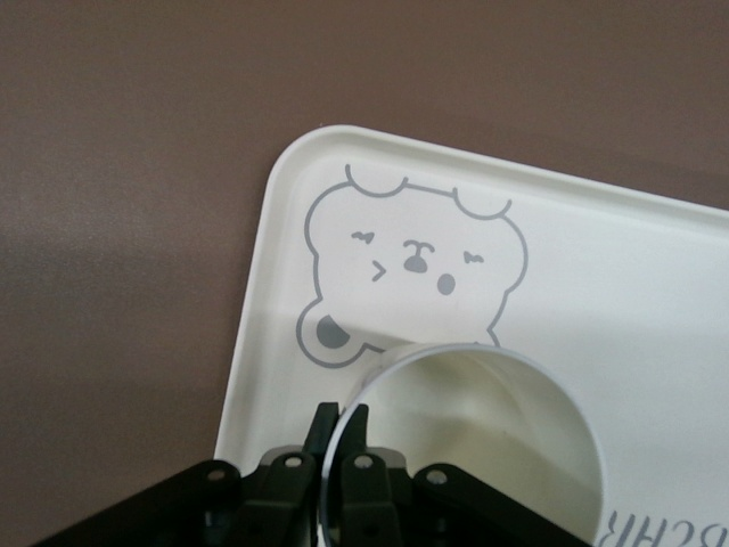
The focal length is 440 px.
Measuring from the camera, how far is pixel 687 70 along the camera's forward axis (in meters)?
0.219

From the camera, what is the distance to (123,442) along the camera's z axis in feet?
0.622

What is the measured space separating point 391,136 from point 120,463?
18.4cm

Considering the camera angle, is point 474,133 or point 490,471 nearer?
point 490,471

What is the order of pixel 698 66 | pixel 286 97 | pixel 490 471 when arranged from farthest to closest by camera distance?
pixel 698 66, pixel 286 97, pixel 490 471

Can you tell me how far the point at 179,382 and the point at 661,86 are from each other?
27.0cm

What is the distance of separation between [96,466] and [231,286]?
96 mm

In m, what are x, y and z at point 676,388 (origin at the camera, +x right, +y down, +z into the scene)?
(0.150, 0.053, 0.213)

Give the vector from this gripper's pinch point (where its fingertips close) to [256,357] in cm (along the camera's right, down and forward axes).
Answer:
(-3.8, -2.8, 2.7)

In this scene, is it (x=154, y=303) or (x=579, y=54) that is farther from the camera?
(x=579, y=54)

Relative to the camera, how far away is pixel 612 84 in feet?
0.705

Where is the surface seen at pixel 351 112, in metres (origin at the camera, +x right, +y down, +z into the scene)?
(-0.008, -0.076, 0.202)

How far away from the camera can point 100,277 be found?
0.190m

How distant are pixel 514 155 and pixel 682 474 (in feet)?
0.573

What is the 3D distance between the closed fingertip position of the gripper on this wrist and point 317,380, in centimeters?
3.8

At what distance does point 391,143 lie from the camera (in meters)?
0.194

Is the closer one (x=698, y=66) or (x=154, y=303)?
(x=154, y=303)

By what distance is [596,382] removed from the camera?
0.685 feet

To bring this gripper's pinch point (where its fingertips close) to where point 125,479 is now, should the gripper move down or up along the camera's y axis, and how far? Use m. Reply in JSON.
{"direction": "down", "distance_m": 0.025}

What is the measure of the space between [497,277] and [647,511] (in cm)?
13.5

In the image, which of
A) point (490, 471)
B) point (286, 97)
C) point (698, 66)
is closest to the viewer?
point (490, 471)

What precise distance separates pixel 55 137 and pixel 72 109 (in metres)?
0.014

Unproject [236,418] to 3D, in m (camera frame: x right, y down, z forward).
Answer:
(-0.056, 0.060, 0.188)

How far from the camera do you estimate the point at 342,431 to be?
5.22 inches

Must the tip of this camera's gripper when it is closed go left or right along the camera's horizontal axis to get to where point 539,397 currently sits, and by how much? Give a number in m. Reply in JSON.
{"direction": "right", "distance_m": 0.069}

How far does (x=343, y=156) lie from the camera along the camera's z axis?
7.75 inches

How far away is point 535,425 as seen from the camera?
158mm
